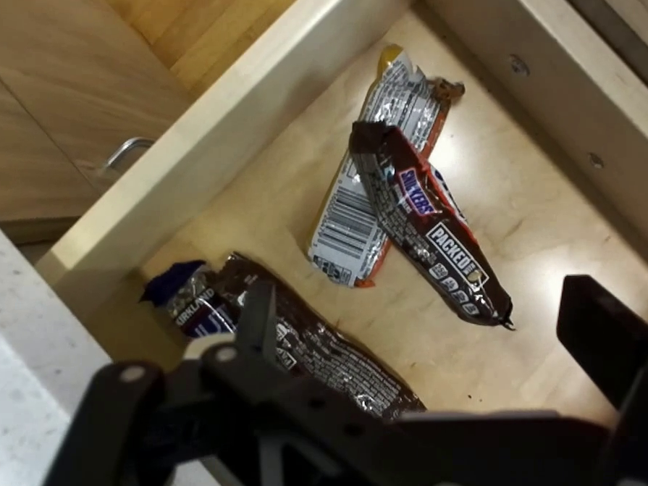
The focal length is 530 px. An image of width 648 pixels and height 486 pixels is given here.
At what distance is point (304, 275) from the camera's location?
1.007ft

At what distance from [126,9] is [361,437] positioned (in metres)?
1.129

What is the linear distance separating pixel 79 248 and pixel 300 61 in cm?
12.5

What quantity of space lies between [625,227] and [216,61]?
882 millimetres

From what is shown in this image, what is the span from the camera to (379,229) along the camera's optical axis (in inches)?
10.75

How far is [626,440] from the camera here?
0.259ft

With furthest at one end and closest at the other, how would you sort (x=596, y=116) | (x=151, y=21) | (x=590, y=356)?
1. (x=151, y=21)
2. (x=596, y=116)
3. (x=590, y=356)

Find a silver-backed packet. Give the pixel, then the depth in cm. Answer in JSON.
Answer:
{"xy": [350, 223], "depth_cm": 27.4}

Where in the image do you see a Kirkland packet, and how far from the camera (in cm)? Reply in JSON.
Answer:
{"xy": [342, 360], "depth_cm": 28.9}

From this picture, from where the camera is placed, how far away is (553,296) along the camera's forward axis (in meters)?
0.288

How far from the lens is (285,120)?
0.949 ft

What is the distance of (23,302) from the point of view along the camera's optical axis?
0.183 meters

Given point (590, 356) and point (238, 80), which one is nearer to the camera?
point (590, 356)

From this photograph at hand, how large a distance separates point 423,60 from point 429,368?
0.171 m

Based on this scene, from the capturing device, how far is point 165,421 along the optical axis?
0.335 feet

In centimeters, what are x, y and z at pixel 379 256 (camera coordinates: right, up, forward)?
(2.9, -0.7, 27.7)

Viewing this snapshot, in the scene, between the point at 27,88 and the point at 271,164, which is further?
the point at 27,88

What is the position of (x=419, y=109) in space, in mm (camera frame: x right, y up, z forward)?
(48, 67, 266)

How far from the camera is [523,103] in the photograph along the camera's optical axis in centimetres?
27.8
